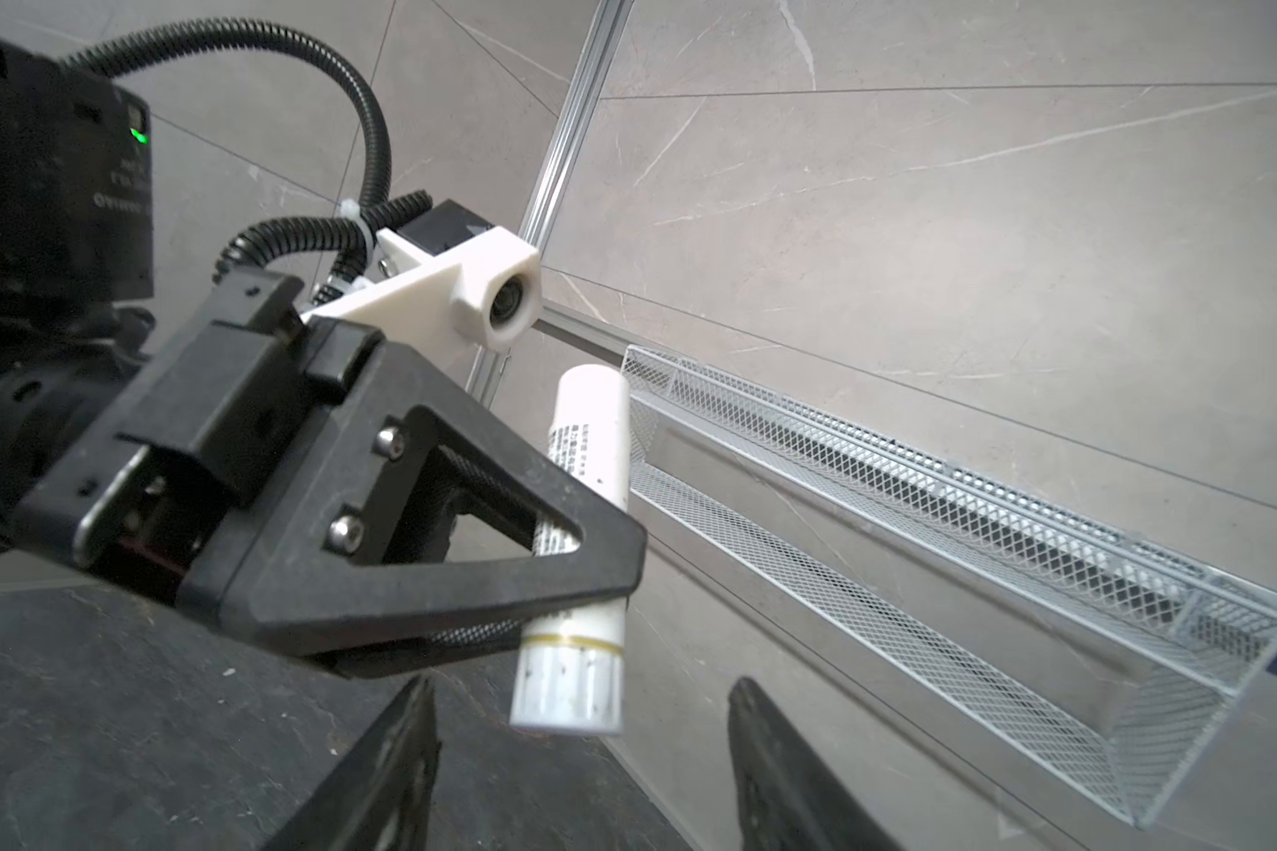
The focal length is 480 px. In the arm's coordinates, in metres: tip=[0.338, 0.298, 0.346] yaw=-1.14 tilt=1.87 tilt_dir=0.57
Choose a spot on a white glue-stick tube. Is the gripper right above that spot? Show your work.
White glue-stick tube: at (569, 679)
Going straight down, the gripper lands at: (563, 732)
Offset right in the picture ≈ -0.001 m
Offset up in the picture ≈ 0.008 m
Picture right, in the arm's axes = (cos(yaw), sin(yaw)) = (cos(-1.14), sin(-1.14)) = (0.418, -0.909)
Picture up, in the arm's axes = (-sin(yaw), cos(yaw)) = (0.909, 0.418)
Move = offset right * picture right + offset up * picture up = -0.001 * (0.418, -0.909) + 0.008 * (0.909, 0.418) = (0.007, 0.004) m
Goal = tip + move = (0.338, 0.298) + (0.007, 0.004) = (0.345, 0.302) m
Distance to move = sqrt(0.007^2 + 0.004^2) = 0.008 m
Lined up (within 0.02 m)? 0.008 < 0.02, so yes
